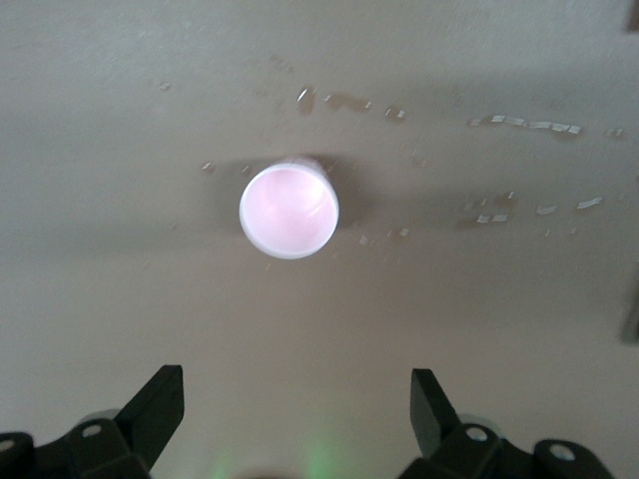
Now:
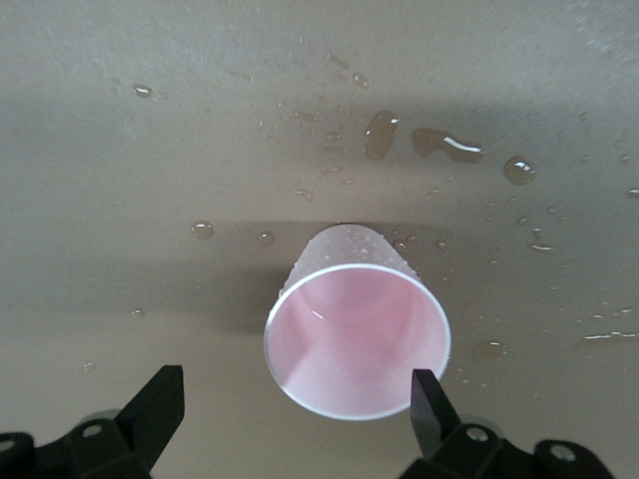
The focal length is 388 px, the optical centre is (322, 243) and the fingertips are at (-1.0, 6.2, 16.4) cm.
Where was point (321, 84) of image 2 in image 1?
[268, 72]
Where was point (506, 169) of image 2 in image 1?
[387, 114]
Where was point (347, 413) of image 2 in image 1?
[289, 251]
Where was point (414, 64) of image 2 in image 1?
[322, 55]
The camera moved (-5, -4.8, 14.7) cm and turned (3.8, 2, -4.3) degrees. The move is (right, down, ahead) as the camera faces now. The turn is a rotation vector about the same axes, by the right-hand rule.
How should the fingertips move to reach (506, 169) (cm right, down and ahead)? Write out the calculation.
Match in image 1: (387, 114)
Lens distortion: small
Corrected for the turn = (387, 114) rotated by (-3.8, -2, 4.3) degrees = (380, 147)
Shift in x = 380 − 506 = -126 px
Pixels from centre = 380 − 322 = 58 px
Depth = (focal length × move right − pixels from centre × move ahead) / shift = (388 × (-5) − 58 × 14.7) / (-126) = (-1940 − 852.6) / (-126) = -2792.6 / (-126) = 22.2 cm
Right of the camera = (x − centre x) × depth / focal length = (506 − 322) × 22.2 / 388 = 10.5 cm
Down from the camera = (y − centre y) × depth / focal length = (169 − 243) × 22.2 / 388 = -4.2 cm
Offset = (right, down, depth) − fingertips = (10.5, -4.2, 22.2) − (-1.0, 6.2, 16.4) = (11.5, -10.4, 5.8) cm
Between the fingers? no
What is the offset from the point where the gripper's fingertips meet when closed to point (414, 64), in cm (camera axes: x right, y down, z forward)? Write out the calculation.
Match in image 1: (322, 55)
Lens distortion: small
Corrected for the turn = (322, 55) rotated by (-3.8, -2, 4.3) degrees = (321, 86)
Shift in x = 321 − 414 = -93 px
Pixels from centre = 321 − 322 = -1 px
Depth = (focal length × move right − pixels from centre × move ahead) / shift = (388 × (-5) − (-1) × 14.7) / (-93) = (-1940 − (-14.7)) / (-93) = -1925.3 / (-93) = 20.7 cm
Right of the camera = (x − centre x) × depth / focal length = (414 − 322) × 20.7 / 388 = 4.9 cm
Down from the camera = (y − centre y) × depth / focal length = (64 − 243) × 20.7 / 388 = -9.5 cm
Offset = (right, down, depth) − fingertips = (4.9, -9.5, 20.7) − (-1.0, 6.2, 16.4) = (5.9, -15.7, 4.3) cm
Between the fingers? no
